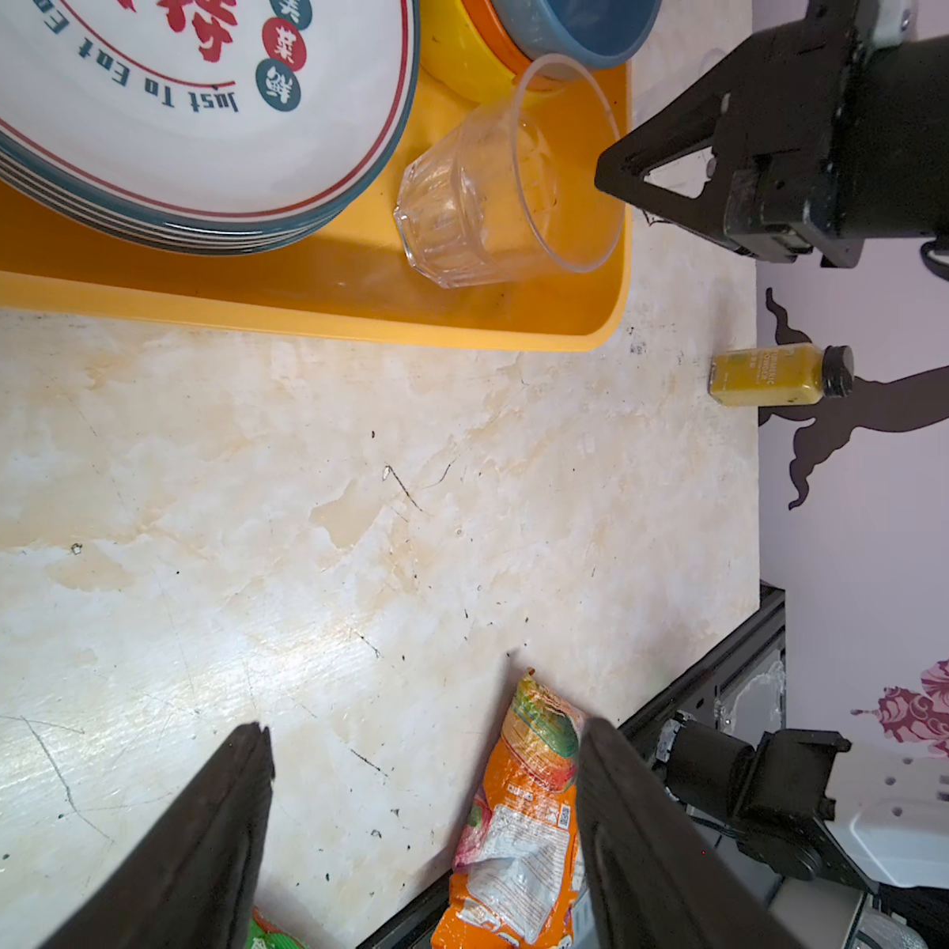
depth from camera, the white plate at (243, 143) vs the orange snack bag at (517, 875): closer
direction to move the white plate at (243, 143) to reach the orange snack bag at (517, 875), left or right: right
Vertical direction in the photo, the orange snack bag at (517, 875) to the white plate at (243, 143): up.
From the orange snack bag at (517, 875), the spot where the yellow bowl at (459, 57) is lies, in the camera's frame, 4cm left, 41cm up and 8cm back.
